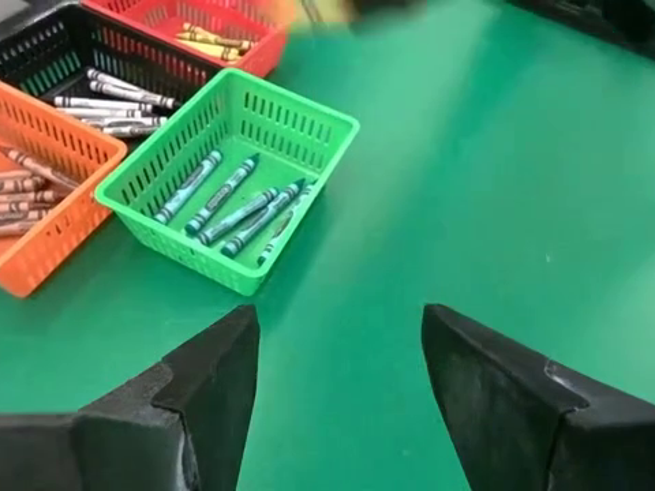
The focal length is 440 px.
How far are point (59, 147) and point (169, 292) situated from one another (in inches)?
5.17

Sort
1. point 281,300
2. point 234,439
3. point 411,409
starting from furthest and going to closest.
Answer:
point 281,300 → point 411,409 → point 234,439

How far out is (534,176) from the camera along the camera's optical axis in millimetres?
418

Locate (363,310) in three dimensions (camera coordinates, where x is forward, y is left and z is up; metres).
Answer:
(0.306, -0.024, -0.045)

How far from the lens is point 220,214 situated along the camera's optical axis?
0.33 m

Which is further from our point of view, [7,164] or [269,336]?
[7,164]

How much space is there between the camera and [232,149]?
0.36m

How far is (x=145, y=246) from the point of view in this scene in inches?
11.92

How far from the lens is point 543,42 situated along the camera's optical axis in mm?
566

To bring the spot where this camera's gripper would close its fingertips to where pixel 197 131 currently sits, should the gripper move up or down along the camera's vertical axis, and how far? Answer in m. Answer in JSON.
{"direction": "up", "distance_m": 0.104}

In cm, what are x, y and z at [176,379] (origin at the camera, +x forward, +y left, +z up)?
(6.7, 2.3, -2.1)

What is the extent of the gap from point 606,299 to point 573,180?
0.414 feet

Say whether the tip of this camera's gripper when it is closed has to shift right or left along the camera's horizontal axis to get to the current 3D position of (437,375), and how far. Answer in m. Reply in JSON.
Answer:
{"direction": "right", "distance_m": 0.021}

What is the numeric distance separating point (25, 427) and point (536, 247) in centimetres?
38.8

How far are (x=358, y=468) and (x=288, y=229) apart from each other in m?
0.14

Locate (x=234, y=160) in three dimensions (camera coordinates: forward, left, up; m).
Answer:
(0.359, 0.077, 0.070)

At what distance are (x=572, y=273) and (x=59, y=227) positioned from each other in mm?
370

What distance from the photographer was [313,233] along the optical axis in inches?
13.17

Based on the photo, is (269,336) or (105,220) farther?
(105,220)

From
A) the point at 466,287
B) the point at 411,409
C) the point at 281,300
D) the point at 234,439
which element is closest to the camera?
the point at 234,439

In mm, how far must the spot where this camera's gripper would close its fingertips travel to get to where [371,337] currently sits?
193

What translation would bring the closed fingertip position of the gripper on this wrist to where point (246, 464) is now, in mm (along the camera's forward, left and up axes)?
(129, 48, -100)

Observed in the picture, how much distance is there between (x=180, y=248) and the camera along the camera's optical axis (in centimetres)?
26.4

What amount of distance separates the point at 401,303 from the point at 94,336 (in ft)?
0.67

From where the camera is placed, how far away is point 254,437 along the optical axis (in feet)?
0.81

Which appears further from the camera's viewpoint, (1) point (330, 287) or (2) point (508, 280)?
(2) point (508, 280)

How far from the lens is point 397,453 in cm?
25.7
